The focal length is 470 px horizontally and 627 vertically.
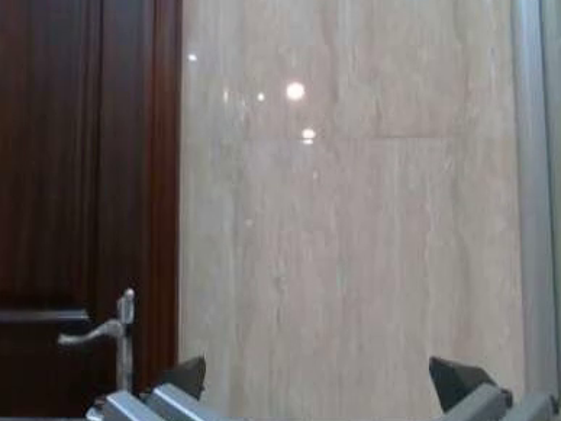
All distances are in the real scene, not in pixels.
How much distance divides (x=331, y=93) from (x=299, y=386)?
0.335 meters

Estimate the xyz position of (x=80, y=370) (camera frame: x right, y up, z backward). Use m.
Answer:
(-0.348, -0.210, -0.831)

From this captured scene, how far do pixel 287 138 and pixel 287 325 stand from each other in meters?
0.213

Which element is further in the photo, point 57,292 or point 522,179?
point 57,292

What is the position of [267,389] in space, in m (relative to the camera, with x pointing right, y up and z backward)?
(-0.018, -0.199, -0.699)

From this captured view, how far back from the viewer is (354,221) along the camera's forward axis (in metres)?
0.705

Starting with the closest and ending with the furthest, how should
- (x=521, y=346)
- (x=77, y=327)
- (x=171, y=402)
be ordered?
(x=171, y=402) < (x=521, y=346) < (x=77, y=327)

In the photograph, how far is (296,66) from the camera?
0.736 metres

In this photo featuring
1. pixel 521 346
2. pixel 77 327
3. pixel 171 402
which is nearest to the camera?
pixel 171 402

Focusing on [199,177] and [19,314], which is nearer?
[199,177]

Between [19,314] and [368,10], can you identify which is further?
[19,314]

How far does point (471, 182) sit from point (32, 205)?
2.482ft

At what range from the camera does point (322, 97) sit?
0.727m

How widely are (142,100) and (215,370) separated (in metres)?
0.337

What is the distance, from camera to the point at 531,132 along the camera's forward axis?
660mm

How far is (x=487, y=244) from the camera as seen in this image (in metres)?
0.680

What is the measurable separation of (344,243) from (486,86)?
27.8 cm

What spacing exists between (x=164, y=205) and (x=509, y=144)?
1.710ft

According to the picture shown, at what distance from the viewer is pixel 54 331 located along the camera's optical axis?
2.761ft

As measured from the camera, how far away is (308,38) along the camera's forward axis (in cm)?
73.8

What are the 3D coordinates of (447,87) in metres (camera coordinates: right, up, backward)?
(0.255, 0.140, -0.707)

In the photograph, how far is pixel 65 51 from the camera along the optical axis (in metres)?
0.887

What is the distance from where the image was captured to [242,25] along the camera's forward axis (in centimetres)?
75.2
